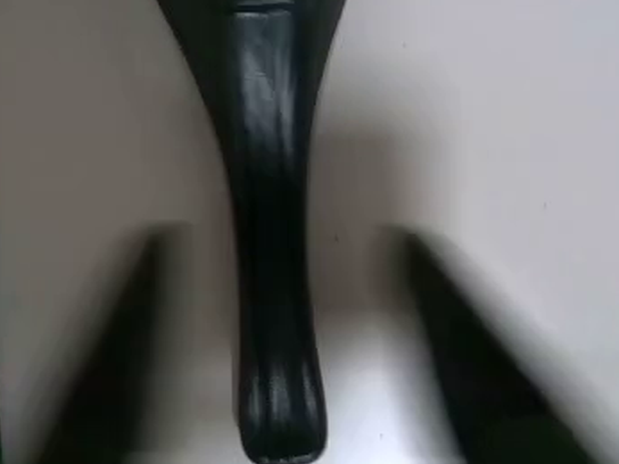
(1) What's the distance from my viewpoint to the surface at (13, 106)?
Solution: 13.0 centimeters
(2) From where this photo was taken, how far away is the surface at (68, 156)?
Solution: 13.3 centimeters
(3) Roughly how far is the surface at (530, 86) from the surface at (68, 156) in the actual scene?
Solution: 10.9 centimeters
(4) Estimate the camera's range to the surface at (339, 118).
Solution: 14.0 centimeters
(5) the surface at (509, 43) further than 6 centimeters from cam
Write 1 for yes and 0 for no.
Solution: 1
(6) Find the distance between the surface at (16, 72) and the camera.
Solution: 12.9 centimeters
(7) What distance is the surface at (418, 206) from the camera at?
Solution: 14.5 centimeters
